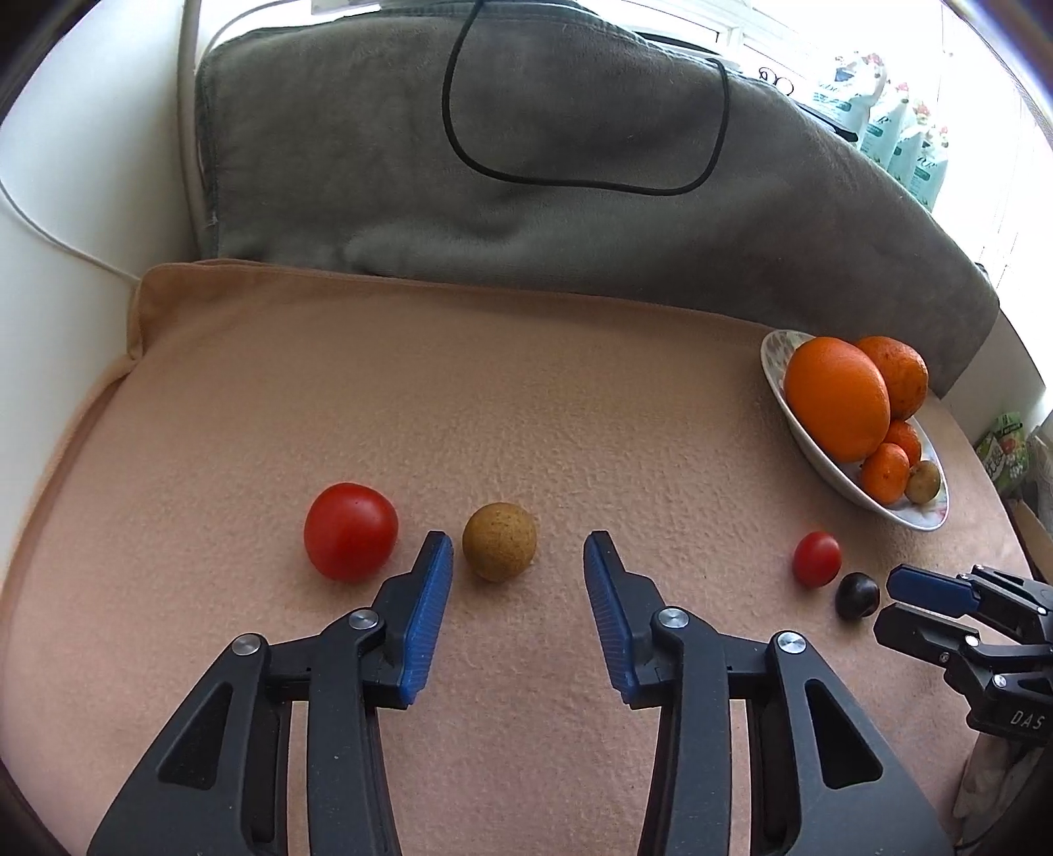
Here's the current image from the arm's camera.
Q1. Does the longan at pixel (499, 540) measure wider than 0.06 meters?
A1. No.

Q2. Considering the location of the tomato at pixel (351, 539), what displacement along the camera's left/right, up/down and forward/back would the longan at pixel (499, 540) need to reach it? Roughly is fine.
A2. 0.05 meters left / 0.00 meters up / 0.01 meters back.

